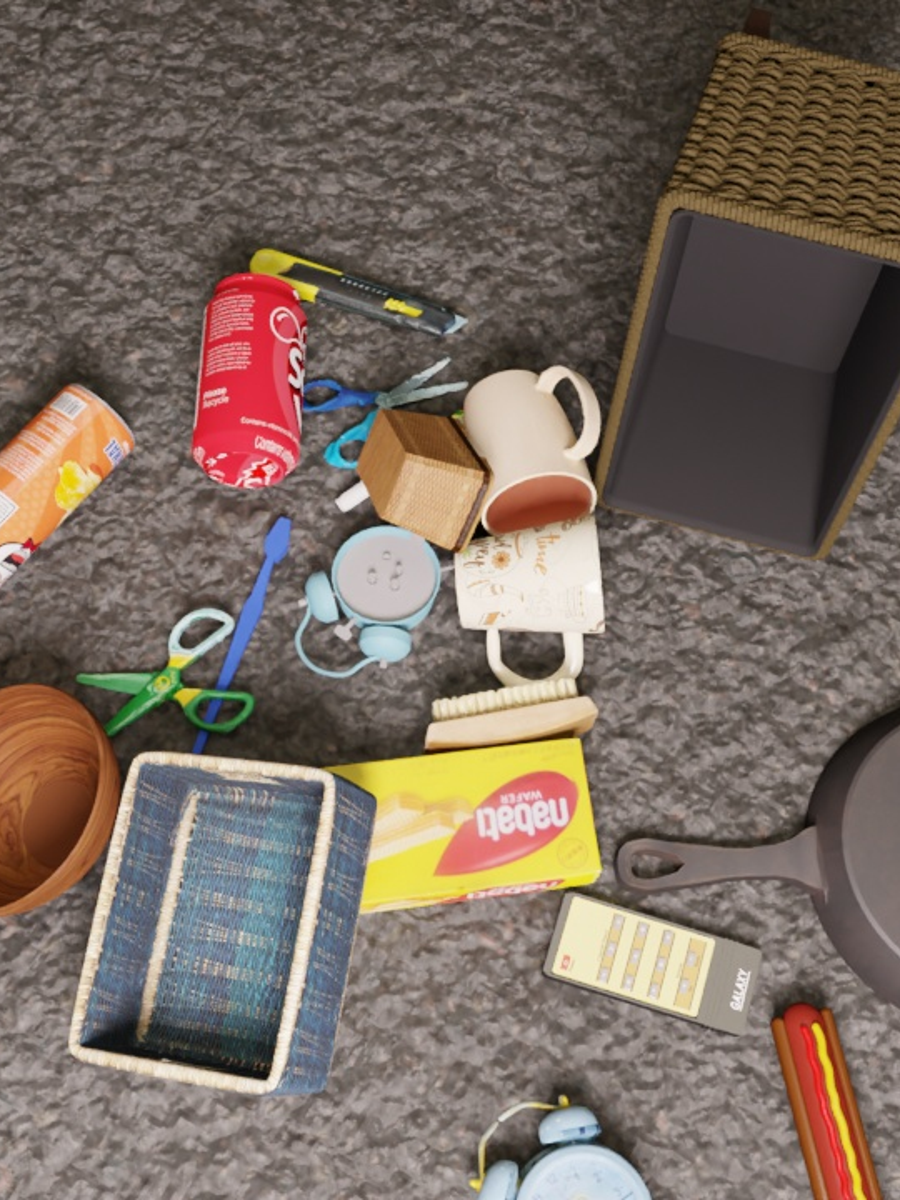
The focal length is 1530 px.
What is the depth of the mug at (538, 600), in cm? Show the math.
Edge pixels: (528, 528), (528, 683)
Real size parallel to the image plane ≈ 10.7 cm
Size in the image = 683 − 528 = 155 px
Distance = focal length × real size / size in the image = 1530 × 10.7 / 155 = 105.6 cm
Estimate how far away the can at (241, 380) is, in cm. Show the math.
Edge pixels: (254, 272), (241, 488)
Real size parallel to the image plane ≈ 15.5 cm
Size in the image = √((254 − 241)² + (488 − 272)²) = 216 px
Distance = focal length × real size / size in the image = 1530 × 15.5 / 216 = 109.8 cm
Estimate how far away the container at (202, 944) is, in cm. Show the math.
Edge pixels: (252, 760), (193, 1083)
Real size parallel to the image plane ≈ 19.9 cm
Size in the image = √((252 − 193)² + (1083 − 760)²) = 328 px
Distance = focal length × real size / size in the image = 1530 × 19.9 / 328 = 92.8 cm
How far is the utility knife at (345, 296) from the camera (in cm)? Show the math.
Edge pixels: (249, 262), (458, 330)
Real size parallel to the image plane ≈ 16.7 cm
Size in the image = √((458 − 249)² + (330 − 262)²) = 220 px
Distance = focal length × real size / size in the image = 1530 × 16.7 / 220 = 116.1 cm
